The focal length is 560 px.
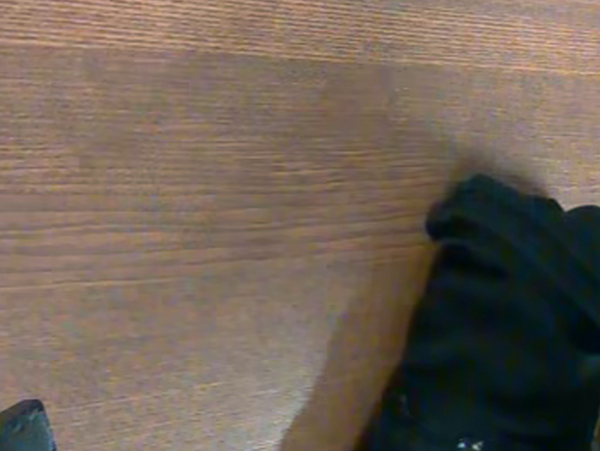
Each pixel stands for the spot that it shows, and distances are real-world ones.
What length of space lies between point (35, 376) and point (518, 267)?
0.235m

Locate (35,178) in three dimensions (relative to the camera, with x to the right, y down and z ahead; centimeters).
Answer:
(-11.2, -2.0, 24.3)

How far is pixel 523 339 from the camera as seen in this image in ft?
0.941

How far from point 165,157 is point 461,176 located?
16.3cm

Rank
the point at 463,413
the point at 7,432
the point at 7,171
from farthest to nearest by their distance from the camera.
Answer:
the point at 463,413 → the point at 7,171 → the point at 7,432

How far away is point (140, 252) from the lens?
0.258 m

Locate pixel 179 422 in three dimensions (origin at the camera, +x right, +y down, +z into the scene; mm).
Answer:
(-57, 93, 266)

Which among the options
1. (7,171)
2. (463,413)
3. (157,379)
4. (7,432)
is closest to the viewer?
(7,432)

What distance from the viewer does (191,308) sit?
266mm

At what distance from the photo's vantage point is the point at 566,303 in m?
0.285

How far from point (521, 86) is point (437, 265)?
0.122 meters

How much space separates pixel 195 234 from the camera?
0.266 metres

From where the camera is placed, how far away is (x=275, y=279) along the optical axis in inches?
11.02

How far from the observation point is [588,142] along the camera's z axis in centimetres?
34.8

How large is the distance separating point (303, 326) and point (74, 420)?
0.370 feet

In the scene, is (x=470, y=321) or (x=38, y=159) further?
(x=470, y=321)

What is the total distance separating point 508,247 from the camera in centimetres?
28.6

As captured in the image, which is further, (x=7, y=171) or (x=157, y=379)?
(x=157, y=379)

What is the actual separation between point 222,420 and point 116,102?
15.7 centimetres

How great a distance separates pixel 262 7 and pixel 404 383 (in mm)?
205

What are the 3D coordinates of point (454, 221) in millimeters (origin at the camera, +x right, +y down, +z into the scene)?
(84, -2, 298)

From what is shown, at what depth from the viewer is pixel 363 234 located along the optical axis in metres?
0.296
